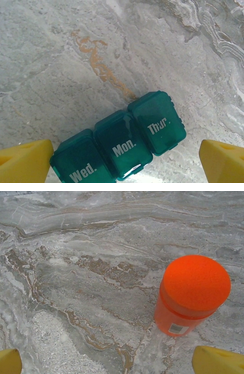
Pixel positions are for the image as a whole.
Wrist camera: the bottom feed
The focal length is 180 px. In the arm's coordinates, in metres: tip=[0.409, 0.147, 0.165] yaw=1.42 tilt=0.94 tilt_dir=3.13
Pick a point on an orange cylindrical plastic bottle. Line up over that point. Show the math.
Orange cylindrical plastic bottle: pixel (187, 298)
Spot straight below the gripper: (129, 370)
Gap right in the image ≈ 0.057 m
Gap up in the image ≈ 0.044 m
Image right, in the arm's axes = (cos(yaw), sin(yaw)) = (cos(1.42), sin(1.42)) = (0.150, 0.989)
Image up, in the arm's axes = (-sin(yaw), cos(yaw)) = (-0.989, 0.150)
Move = gap right × image right + gap up × image up = 0.057 × (0.150, 0.989) + 0.044 × (-0.989, 0.150) = (-0.035, 0.063) m
New position = tip + move = (0.409, 0.147) + (-0.035, 0.063) = (0.374, 0.210) m
Length of the move = √((-0.035)² + 0.063²) = 0.072 m
Lined up to begin with (within 0.02 m)? 0.072 ≥ 0.02, so no
